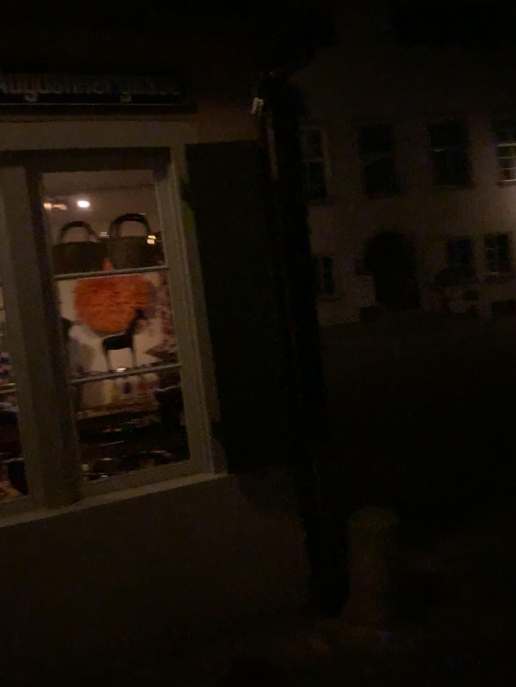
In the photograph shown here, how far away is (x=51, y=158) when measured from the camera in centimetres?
249

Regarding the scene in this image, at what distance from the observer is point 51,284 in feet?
8.22

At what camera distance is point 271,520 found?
277cm

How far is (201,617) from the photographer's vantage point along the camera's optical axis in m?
2.69

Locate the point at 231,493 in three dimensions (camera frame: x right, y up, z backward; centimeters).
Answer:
(-12, -75, -271)

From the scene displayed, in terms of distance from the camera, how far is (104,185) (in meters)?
3.93

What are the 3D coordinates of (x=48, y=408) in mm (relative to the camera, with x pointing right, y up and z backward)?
(-920, -318, -2531)

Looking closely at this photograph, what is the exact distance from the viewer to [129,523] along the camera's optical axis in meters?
2.56

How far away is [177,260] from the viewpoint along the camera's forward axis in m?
2.67

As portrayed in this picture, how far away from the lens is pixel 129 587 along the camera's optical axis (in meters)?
2.56

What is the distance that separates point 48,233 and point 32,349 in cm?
51

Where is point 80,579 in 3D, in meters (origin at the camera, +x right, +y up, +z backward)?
(-0.77, -1.06, -2.49)

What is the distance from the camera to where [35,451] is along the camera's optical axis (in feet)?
8.20

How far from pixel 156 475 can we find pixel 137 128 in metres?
1.60
